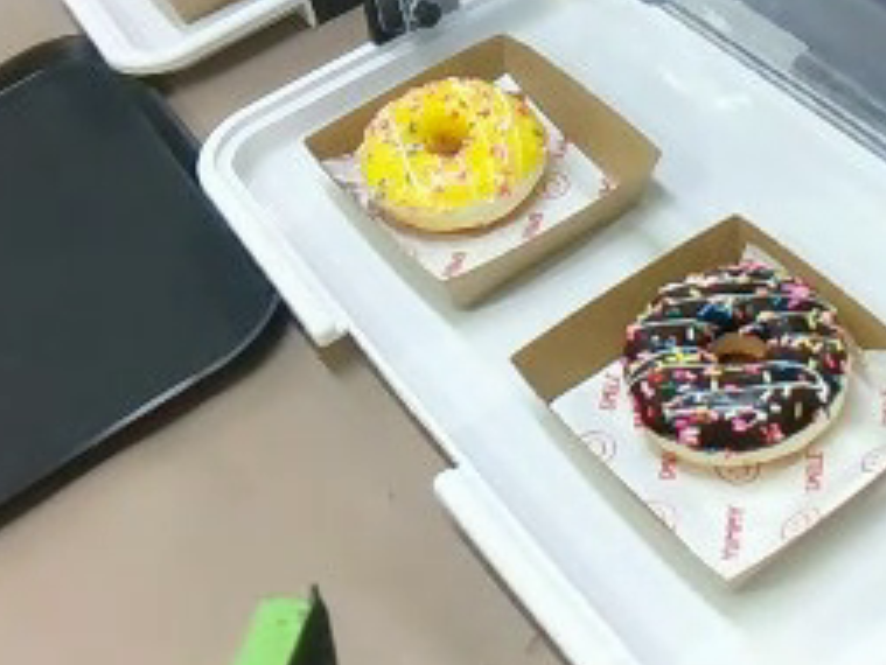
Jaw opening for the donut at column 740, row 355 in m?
About 0.090 metres

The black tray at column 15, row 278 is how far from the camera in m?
About 0.643 metres

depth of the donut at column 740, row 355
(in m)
About 0.510 metres

